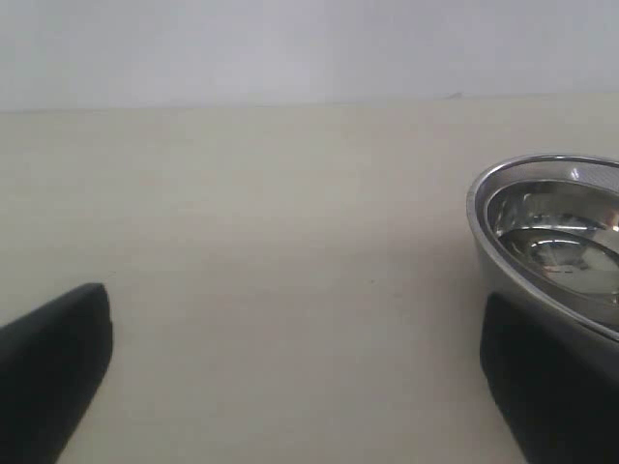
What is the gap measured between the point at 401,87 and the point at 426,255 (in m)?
0.36

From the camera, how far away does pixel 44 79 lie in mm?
618

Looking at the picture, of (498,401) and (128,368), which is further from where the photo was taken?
(128,368)

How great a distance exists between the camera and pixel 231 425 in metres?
0.28

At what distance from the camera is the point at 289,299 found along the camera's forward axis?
14.14 inches

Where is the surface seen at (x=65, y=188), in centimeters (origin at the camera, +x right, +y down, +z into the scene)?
(-24.4, -2.3, 48.3)

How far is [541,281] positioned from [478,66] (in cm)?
48.5

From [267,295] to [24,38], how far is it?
472 millimetres

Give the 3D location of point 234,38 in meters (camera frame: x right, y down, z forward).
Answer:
(-0.095, -0.224, 0.621)

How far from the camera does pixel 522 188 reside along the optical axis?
1.265ft

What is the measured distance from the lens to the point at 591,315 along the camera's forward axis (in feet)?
0.93

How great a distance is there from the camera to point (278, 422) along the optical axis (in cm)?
27.7

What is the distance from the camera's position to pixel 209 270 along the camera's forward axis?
1.260 ft

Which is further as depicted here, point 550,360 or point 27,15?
point 27,15

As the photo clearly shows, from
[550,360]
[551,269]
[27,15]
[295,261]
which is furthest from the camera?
[27,15]

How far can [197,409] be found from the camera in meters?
0.28

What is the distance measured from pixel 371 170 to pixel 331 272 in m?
0.18

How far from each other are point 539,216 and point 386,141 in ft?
0.77

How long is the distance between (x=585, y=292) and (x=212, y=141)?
0.42 metres

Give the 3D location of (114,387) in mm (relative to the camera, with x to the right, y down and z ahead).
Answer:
(-118, 108, 294)

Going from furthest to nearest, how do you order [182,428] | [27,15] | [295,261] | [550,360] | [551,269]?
[27,15]
[295,261]
[551,269]
[182,428]
[550,360]

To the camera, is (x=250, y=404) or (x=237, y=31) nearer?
(x=250, y=404)

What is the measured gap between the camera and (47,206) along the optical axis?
0.46 meters
